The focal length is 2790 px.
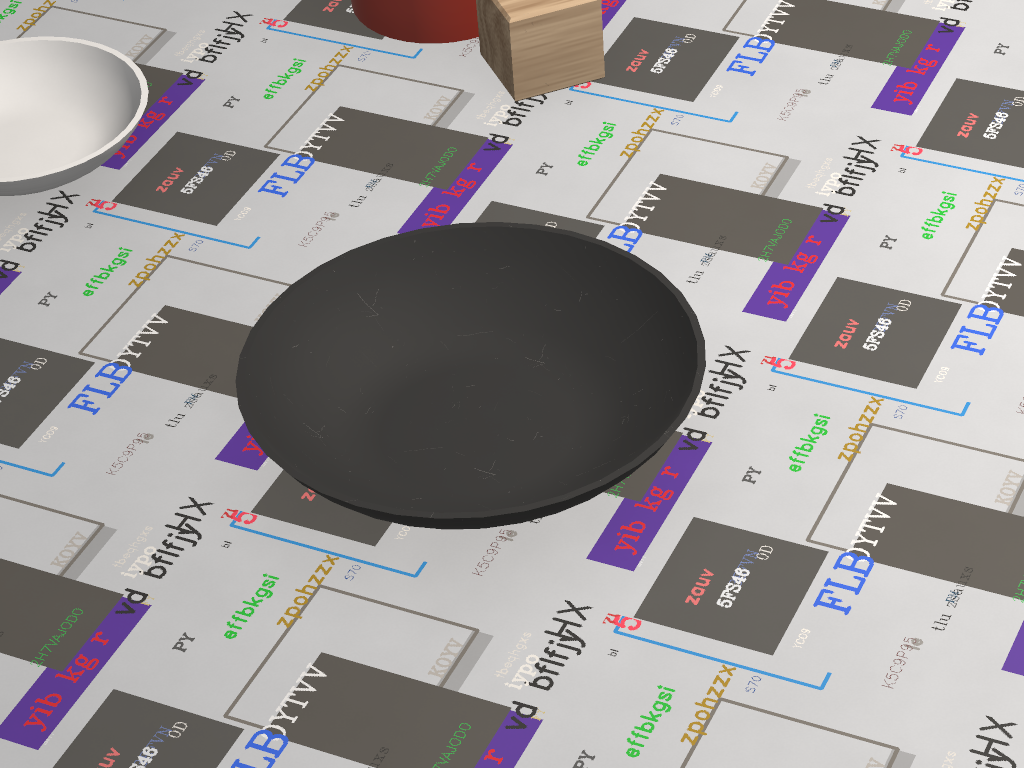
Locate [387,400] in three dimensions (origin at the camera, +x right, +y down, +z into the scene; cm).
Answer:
(-4.8, 0.6, 106.7)

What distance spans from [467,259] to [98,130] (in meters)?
0.22

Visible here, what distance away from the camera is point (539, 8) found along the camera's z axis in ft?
3.96

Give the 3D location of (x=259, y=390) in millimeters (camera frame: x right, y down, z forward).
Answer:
(-94, 2, 1036)

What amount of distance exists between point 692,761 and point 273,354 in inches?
9.58

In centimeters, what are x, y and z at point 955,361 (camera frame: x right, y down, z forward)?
(17.0, -0.9, 107.0)

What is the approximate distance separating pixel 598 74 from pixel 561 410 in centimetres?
23.2

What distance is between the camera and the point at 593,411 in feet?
3.46

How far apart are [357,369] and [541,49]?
0.21 meters

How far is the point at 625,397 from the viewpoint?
1.05m

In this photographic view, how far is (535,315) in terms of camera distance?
108.8 centimetres

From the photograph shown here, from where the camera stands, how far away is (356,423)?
3.467 feet

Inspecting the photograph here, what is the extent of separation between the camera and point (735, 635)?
0.96m

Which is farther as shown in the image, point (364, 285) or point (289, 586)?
point (364, 285)

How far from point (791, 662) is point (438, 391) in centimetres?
19.4

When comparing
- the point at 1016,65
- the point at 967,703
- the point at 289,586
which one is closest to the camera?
the point at 967,703

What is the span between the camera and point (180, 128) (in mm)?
1228

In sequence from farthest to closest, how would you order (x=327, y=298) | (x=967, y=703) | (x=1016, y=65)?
1. (x=1016, y=65)
2. (x=327, y=298)
3. (x=967, y=703)

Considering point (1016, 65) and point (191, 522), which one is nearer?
point (191, 522)

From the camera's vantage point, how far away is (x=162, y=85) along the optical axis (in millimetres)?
1256

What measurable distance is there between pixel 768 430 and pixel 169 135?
330mm

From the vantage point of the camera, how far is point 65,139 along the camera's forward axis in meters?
1.22
